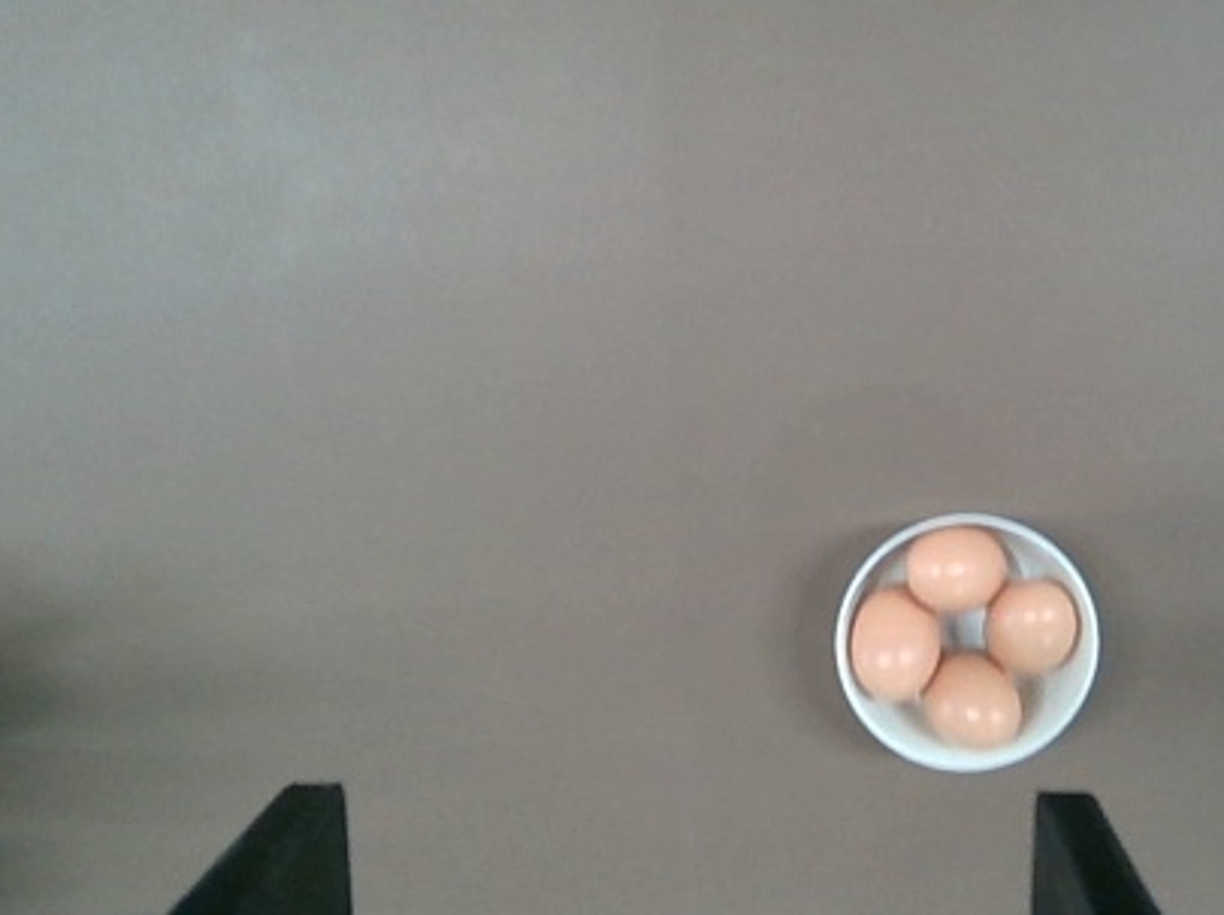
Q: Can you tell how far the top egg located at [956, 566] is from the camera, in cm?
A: roughly 52.2 centimetres
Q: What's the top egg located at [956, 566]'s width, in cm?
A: roughly 4.6 centimetres
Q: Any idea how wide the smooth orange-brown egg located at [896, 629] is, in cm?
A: roughly 4.1 centimetres
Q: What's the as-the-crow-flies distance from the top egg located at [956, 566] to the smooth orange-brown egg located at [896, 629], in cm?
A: roughly 4.0 centimetres
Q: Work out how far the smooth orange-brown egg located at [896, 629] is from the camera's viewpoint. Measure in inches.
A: roughly 20.9 inches
